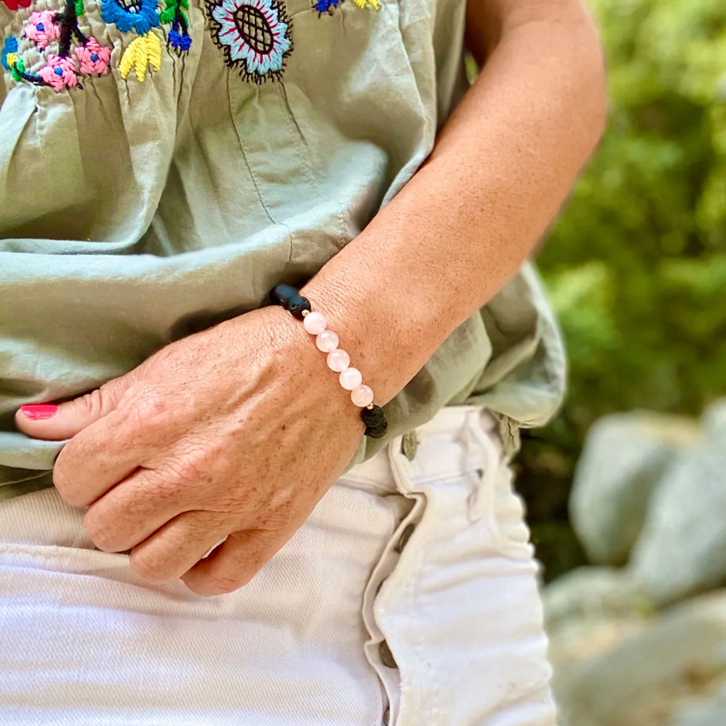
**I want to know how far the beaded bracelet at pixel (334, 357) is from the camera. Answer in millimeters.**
393 mm

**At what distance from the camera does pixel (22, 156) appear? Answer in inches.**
15.8 in

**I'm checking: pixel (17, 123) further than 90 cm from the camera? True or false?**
False

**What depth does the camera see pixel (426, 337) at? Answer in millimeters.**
415 mm

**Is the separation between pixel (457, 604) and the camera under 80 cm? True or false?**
True

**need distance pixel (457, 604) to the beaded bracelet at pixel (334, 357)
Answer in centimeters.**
13.3 cm

